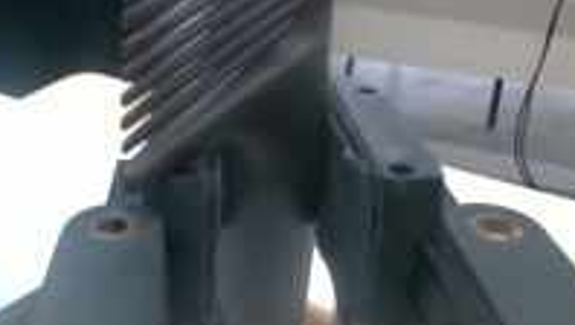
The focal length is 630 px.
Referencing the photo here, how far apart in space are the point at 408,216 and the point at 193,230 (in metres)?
0.03

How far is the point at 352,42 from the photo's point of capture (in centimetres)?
156.1

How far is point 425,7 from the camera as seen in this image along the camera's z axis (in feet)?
4.63

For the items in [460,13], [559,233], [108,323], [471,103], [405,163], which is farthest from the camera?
[471,103]

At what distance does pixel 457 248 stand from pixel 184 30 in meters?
0.04

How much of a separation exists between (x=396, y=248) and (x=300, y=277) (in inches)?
0.90

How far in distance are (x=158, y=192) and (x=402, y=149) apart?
3.1 centimetres

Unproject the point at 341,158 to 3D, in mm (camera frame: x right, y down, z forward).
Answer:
(7, -1, 87)

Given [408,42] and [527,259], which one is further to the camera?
[408,42]

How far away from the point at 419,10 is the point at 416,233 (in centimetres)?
141.6

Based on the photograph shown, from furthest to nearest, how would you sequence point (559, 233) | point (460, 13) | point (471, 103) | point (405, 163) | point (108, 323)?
point (471, 103)
point (460, 13)
point (559, 233)
point (405, 163)
point (108, 323)

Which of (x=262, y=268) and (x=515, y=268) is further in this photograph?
(x=262, y=268)

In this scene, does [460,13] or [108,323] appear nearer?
[108,323]

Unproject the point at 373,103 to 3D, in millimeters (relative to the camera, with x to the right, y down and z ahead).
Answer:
(12, -9, 94)

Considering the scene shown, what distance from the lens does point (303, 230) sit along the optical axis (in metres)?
0.10

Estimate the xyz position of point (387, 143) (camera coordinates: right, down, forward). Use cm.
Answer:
(1.2, -0.3, 8.2)

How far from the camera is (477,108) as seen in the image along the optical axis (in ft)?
5.70

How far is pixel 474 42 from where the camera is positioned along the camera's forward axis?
138.7cm

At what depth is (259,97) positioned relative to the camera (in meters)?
0.08

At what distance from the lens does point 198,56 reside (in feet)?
0.24

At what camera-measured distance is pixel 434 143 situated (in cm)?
161.6

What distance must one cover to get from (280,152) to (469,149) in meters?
1.56

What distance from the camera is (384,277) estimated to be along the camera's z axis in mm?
80
